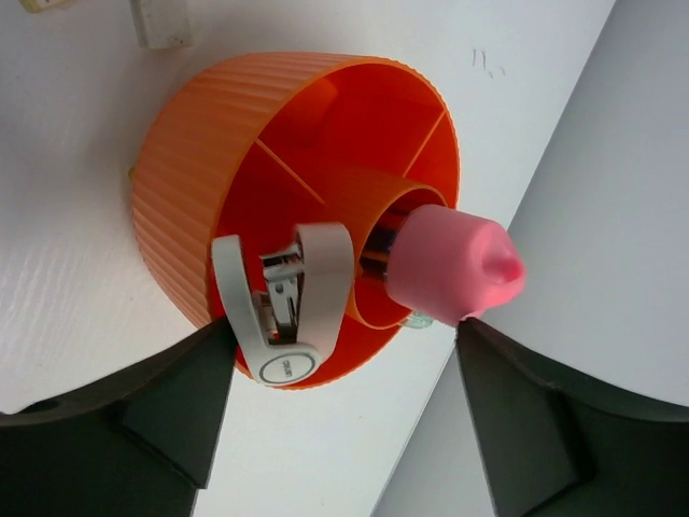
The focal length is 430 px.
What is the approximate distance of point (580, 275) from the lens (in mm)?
552

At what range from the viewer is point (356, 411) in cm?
43.6

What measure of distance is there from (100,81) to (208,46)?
0.05m

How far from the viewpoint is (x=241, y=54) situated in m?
0.21

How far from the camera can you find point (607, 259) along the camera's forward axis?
0.54 m

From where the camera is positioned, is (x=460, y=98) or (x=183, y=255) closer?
(x=183, y=255)

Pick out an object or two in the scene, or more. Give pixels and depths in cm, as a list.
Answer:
- pink cylinder [452, 265]: 14.3 cm
- mini stapler [284, 308]: 13.2 cm
- round orange organiser [194, 162]: 14.7 cm

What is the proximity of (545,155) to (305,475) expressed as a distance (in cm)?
52.0

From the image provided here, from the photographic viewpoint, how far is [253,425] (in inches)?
12.86

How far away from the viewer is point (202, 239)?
135mm

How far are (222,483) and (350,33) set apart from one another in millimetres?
332

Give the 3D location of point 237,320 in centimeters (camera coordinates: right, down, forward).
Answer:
(-3.4, 1.7, 12.6)

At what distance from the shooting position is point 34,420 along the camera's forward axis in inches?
2.42

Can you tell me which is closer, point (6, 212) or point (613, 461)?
point (613, 461)

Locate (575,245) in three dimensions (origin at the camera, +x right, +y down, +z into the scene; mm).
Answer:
(297, -25, 561)

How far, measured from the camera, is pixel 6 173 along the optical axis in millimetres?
164

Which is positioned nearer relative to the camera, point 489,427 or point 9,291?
point 489,427
